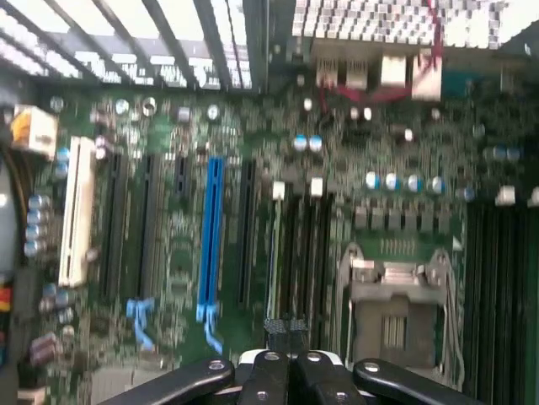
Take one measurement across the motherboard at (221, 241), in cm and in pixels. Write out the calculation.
Physical size ≈ 27.4 cm
Endpoints: (25, 246), (467, 235)
Size in the image = √((467 − 25)² + (246 − 235)²) = 442 px
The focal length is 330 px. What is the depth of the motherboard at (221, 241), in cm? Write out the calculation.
Depth = focal length × physical size ÷ size in the image = 330 × 27.4 ÷ 442 = 20.5 cm
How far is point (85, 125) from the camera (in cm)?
21.0
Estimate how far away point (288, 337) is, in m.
0.123
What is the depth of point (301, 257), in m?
0.206
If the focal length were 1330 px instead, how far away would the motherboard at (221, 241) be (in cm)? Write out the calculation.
Depth = focal length × physical size ÷ size in the image = 1330 × 27.4 ÷ 442 = 82.4 cm
